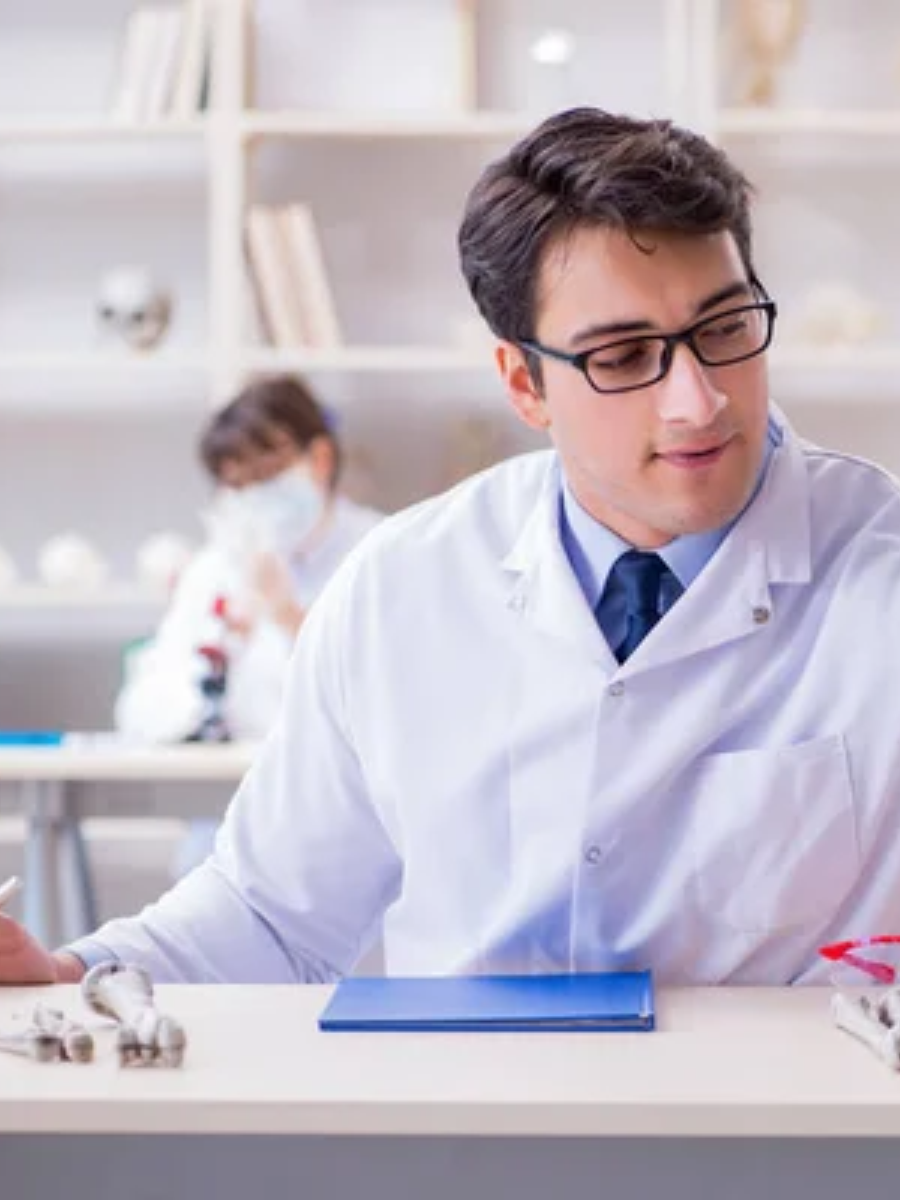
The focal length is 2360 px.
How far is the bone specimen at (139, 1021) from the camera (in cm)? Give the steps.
Edges: (104, 963), (165, 1067)
True span ≈ 7.5 cm
Span in pixels = √((165 - 104)² + (1067 - 963)²) = 121 px
Depth = focal length · true span / span in pixels = 2360 · 7.5 / 121 = 146.3 cm
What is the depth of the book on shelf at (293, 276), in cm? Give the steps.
Edges: (276, 206), (306, 347)
True span ≈ 28.1 cm
Span in pixels = √((306 - 276)² + (347 - 206)²) = 144 px
Depth = focal length · true span / span in pixels = 2360 · 28.1 / 144 = 460.5 cm
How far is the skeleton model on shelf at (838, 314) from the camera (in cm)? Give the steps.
Edges: (795, 316), (882, 316)
True span ≈ 17.0 cm
Span in pixels = 882 - 795 = 87 px
Depth = focal length · true span / span in pixels = 2360 · 17.0 / 87 = 461.1 cm
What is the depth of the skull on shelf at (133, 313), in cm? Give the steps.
Edges: (133, 266), (133, 349)
True span ≈ 16.5 cm
Span in pixels = 349 - 266 = 83 px
Depth = focal length · true span / span in pixels = 2360 · 16.5 / 83 = 469.2 cm
